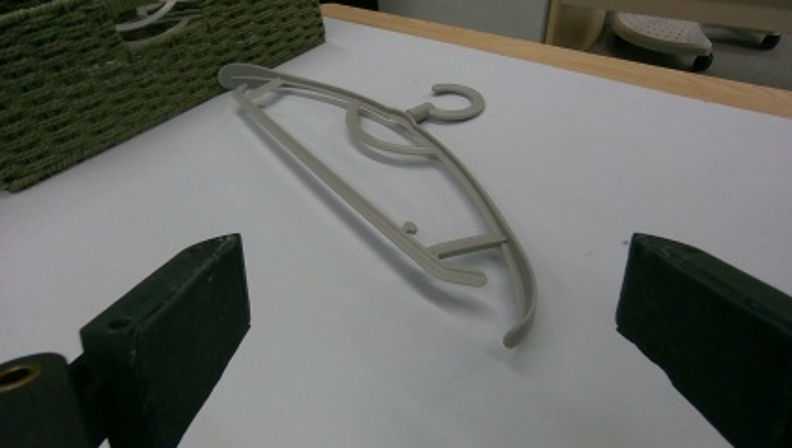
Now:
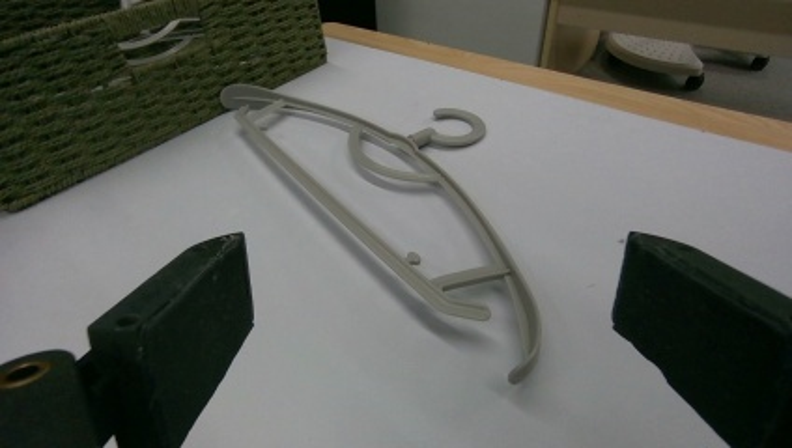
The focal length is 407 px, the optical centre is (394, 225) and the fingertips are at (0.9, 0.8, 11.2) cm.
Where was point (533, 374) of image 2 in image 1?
[528, 337]
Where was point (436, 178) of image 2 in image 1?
[434, 151]
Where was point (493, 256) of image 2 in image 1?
[490, 225]
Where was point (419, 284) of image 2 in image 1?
[415, 252]
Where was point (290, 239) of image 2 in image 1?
[288, 214]
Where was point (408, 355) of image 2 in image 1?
[404, 321]
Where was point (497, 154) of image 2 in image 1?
[497, 126]
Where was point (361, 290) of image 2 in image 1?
[358, 260]
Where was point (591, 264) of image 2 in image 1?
[589, 232]
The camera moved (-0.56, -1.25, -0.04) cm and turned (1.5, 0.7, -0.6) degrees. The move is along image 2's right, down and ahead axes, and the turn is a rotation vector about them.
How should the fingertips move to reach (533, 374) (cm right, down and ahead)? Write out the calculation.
Same point in image 1: (528, 337)
Lens distortion: small
Corrected for the turn = (528, 337) rotated by (-1.5, -0.7, 0.6) degrees = (522, 349)
Shift in y = 349 - 374 = -25 px
Pixels from centre = 349 - 225 = 124 px
Depth = (focal length * move down - pixels from centre * move ahead) / shift = (407 * (-1.25) - 124 * (-0.04)) / (-25) = (-508.75 - (-4.96)) / (-25) = -503.79 / (-25) = 20.2 cm
Right of the camera = (x - centre x) * depth / focal length = (533 - 394) * 20.2 / 407 = 6.9 cm
Down from the camera = (y - centre y) * depth / focal length = (374 - 225) * 20.2 / 407 = 7.4 cm
Offset = (right, down, depth) - fingertips = (6.9, 7.4, 20.2) - (0.9, 0.8, 11.2) = (6.0, 6.6, 9.0) cm
Between the fingers? no
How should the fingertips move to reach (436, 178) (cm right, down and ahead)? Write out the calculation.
Same point in image 1: (434, 151)
Lens distortion: small
Corrected for the turn = (434, 151) rotated by (-1.5, -0.7, 0.6) degrees = (430, 162)
Shift in y = 162 - 178 = -16 px
Pixels from centre = 162 - 225 = -63 px
Depth = (focal length * move down - pixels from centre * move ahead) / shift = (407 * (-1.25) - (-63) * (-0.04)) / (-16) = (-508.75 - 2.52) / (-16) = -511.27 / (-16) = 32.0 cm
Right of the camera = (x - centre x) * depth / focal length = (436 - 394) * 32.0 / 407 = 3.3 cm
Down from the camera = (y - centre y) * depth / focal length = (178 - 225) * 32.0 / 407 = -3.7 cm
Offset = (right, down, depth) - fingertips = (3.3, -3.7, 32.0) - (0.9, 0.8, 11.2) = (2.4, -4.5, 20.8) cm
Between the fingers? no
